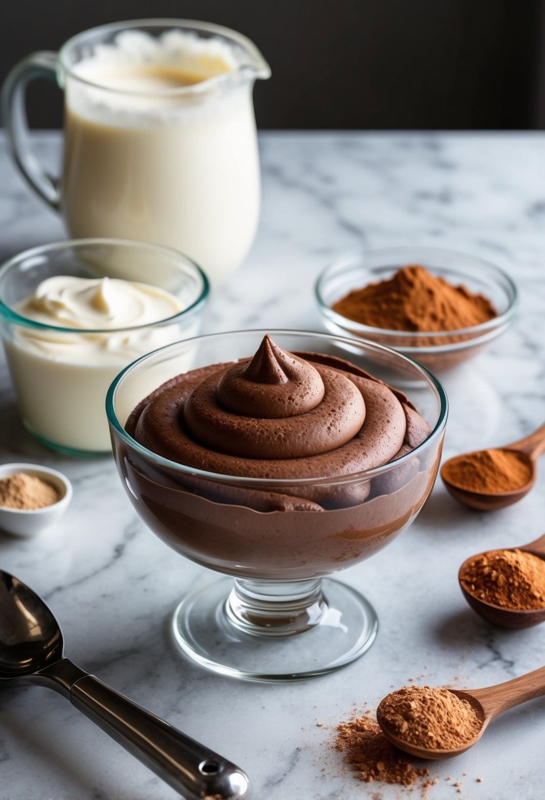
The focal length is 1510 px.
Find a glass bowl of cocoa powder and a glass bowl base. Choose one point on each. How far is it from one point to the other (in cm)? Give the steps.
Glass bowl of cocoa powder: pixel (419, 302), depth ≈ 70.7 cm
Glass bowl base: pixel (277, 650), depth ≈ 53.7 cm
Difference across the image ≈ 15.1 cm
Depth difference = 70.7 - 53.7 = 17.0 cm
Distance = √(difference across the image² + depth difference²) = √(15.1² + 17.0²) = 22.7 cm
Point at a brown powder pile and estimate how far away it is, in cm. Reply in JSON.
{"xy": [415, 304], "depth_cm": 70.7}
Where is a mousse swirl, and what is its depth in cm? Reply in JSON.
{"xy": [280, 420], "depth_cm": 49.7}
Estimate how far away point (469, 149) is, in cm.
98.5
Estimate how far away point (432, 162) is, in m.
0.96
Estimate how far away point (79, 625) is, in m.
0.55
